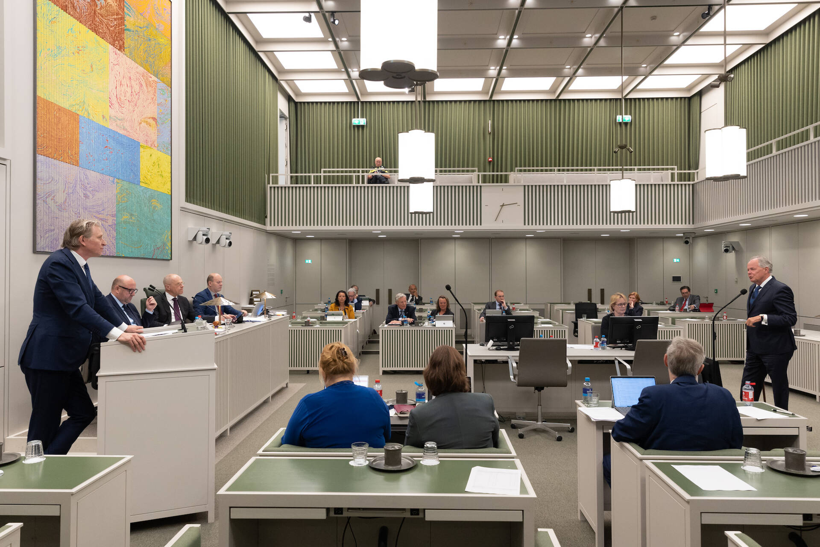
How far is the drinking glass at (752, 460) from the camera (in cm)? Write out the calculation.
Opposite edges: (752, 447), (752, 472)
Physical size ≈ 11.1 cm
Size in the image = 472 − 447 = 25 px
Focal length ≈ 530 px
Depth = focal length × physical size / size in the image = 530 × 11.1 / 25 = 235.3 cm
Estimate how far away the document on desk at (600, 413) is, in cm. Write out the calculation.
Opposite edges: (577, 409), (624, 415)
Physical size ≈ 30.9 cm
Size in the image = √((624 − 577)² + (415 − 409)²) = 47 px
Depth = focal length × physical size / size in the image = 530 × 30.9 / 47 = 348.4 cm
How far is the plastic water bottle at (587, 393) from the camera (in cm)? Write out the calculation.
Opposite edges: (588, 377), (585, 405)
Physical size ≈ 20.4 cm
Size in the image = √((588 − 585)² + (405 − 377)²) = 28 px
Depth = focal length × physical size / size in the image = 530 × 20.4 / 28 = 386.1 cm
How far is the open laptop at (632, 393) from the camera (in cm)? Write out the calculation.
Opposite edges: (611, 384), (655, 384)
Physical size ≈ 30.9 cm
Size in the image = 655 − 611 = 44 px
Depth = focal length × physical size / size in the image = 530 × 30.9 / 44 = 372.2 cm
